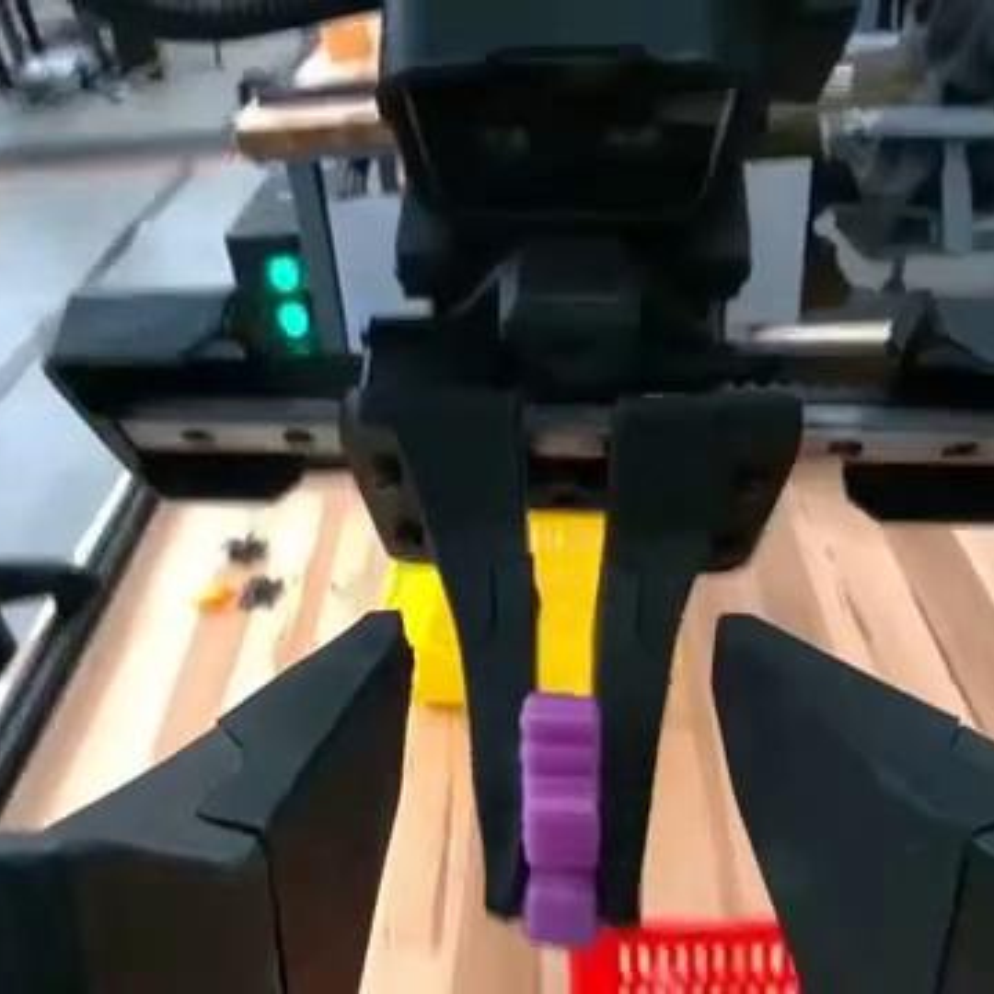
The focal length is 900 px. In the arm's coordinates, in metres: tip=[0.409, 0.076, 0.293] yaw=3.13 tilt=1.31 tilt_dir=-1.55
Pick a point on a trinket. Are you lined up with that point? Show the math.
Trinket: at (556, 791)
Where the gripper would land if lowered vertically: (582, 767)
Error right in the picture ~ -0.004 m
Error up in the picture ~ -0.002 m
Picture right, in the arm's axes = (cos(yaw), sin(yaw)) = (cos(3.13), sin(3.13)) = (-1.000, 0.012)
Picture up, in the arm's axes = (-sin(yaw), cos(yaw)) = (-0.012, -1.000)
Move = error right * picture right + error up * picture up = -0.004 * (-1.000, 0.012) + (-0.002) * (-0.012, -1.000) = (0.004, 0.002) m
New position = tip + move = (0.409, 0.076) + (0.004, 0.002) = (0.413, 0.078) m
Length of the move = sqrt(0.004**2 + 0.002**2) = 0.004 m
Lined up (within 0.02 m)? 0.004 < 0.02, so yes
